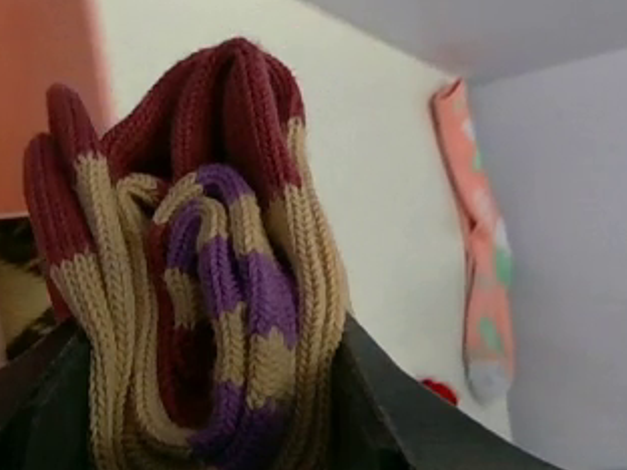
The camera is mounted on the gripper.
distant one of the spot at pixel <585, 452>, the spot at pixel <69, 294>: the spot at pixel <585, 452>
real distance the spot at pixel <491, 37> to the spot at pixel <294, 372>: 77.8 centimeters
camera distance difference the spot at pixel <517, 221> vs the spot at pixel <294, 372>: 90.6 centimeters
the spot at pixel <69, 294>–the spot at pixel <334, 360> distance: 4.3 centimeters
